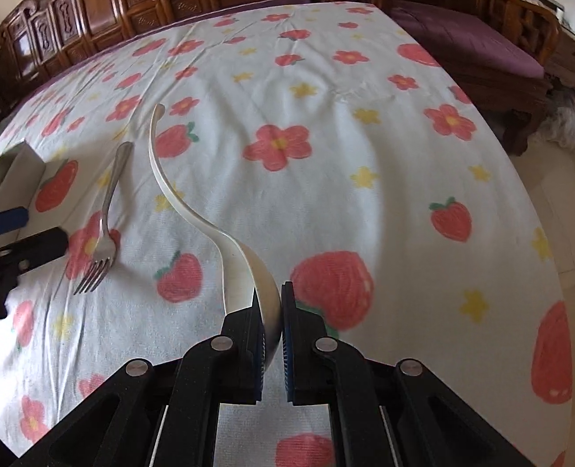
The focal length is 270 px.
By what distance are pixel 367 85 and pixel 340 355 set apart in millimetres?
268

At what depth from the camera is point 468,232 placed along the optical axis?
160 mm

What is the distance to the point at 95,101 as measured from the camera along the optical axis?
0.330 m

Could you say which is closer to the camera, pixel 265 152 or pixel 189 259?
pixel 189 259

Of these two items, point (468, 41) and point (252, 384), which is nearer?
point (252, 384)

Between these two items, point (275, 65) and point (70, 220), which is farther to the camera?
point (275, 65)

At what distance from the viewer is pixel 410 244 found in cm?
16.2

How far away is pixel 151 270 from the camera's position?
0.172 metres

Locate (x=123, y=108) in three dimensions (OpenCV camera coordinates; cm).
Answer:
(-22.1, -16.8, 29.2)

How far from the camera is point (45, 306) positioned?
0.536 ft

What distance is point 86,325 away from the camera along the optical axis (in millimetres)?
154

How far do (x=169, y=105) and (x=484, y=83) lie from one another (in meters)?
0.853

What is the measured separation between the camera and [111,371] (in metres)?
0.138

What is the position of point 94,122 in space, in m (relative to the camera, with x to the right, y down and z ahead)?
(-0.272, -0.155, 0.291)

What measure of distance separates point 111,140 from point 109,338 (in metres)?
0.227

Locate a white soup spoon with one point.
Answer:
[239,270]

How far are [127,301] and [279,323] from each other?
0.121 meters

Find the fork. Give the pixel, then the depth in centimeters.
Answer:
(107, 213), 20.2 centimeters

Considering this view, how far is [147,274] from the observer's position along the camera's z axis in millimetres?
171
